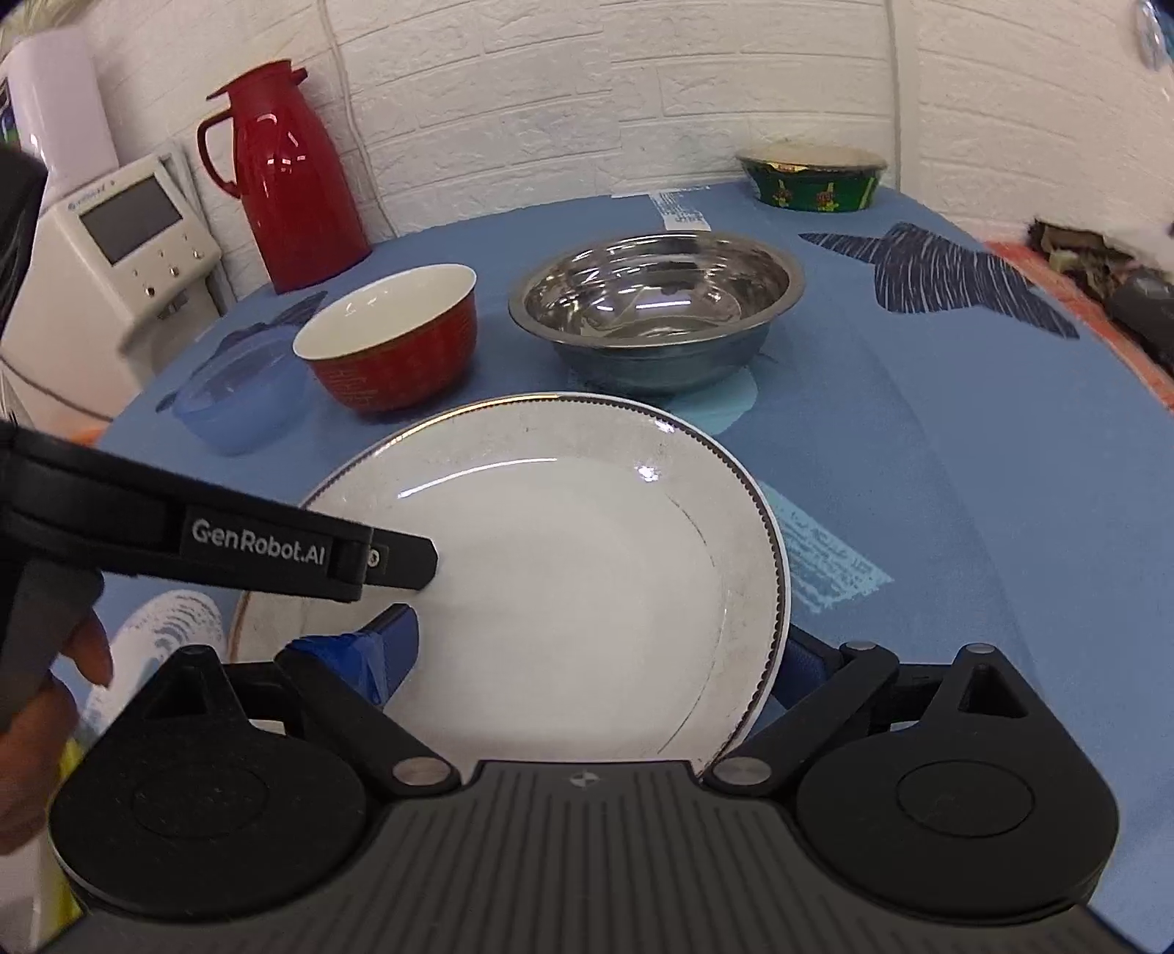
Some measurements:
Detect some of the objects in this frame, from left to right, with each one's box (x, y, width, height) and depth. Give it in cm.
1. blue plastic bowl: [173, 327, 137, 127]; 26.4 cm
2. red thermos jug: [197, 59, 174, 234]; 50.6 cm
3. red bowl: [294, 264, 182, 148]; 24.1 cm
4. stainless steel bowl: [509, 231, 295, 164]; 28.5 cm
5. green bowl: [737, 143, 150, 69]; 43.3 cm

